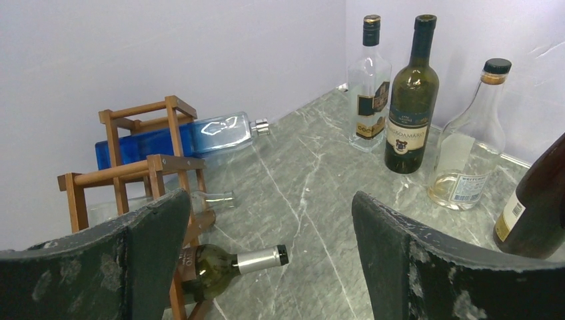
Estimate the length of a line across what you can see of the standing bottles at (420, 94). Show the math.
Physical size ≈ 7.4 cm
Edge pixels: (392, 89), (436, 98)
Size in pixels = √((436 − 392)² + (98 − 89)²) = 45 px
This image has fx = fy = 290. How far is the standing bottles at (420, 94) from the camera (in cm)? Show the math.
Depth = focal length × physical size / size in pixels = 290 × 7.4 / 45 = 47.7 cm
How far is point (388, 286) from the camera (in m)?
0.100
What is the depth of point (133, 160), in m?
0.497
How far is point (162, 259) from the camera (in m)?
0.111
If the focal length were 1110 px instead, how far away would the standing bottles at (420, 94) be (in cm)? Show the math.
Depth = focal length × physical size / size in pixels = 1110 × 7.4 / 45 = 182.5 cm
